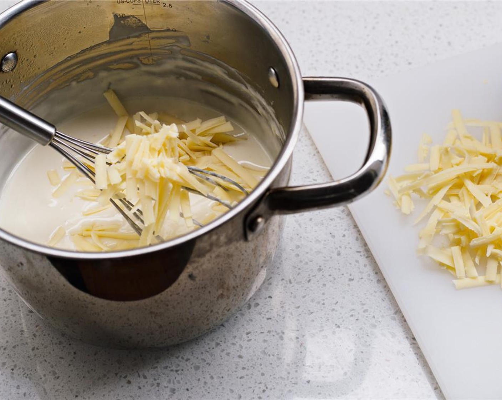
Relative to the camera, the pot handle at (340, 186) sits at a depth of 22 inches.
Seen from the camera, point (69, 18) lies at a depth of 27 inches.
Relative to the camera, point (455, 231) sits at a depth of 27 inches.
